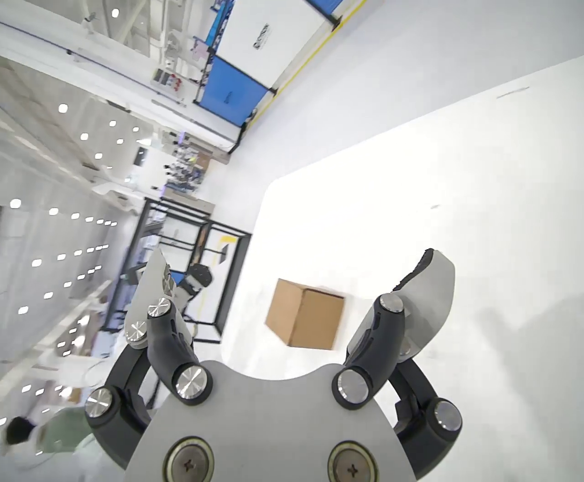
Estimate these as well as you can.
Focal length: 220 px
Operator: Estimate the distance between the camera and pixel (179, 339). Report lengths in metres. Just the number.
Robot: 0.08
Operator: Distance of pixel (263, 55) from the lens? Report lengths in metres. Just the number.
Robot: 2.78
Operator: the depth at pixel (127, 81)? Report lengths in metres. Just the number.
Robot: 3.36
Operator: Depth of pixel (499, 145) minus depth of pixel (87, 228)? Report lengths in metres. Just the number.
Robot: -4.58
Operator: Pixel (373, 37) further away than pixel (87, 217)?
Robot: no
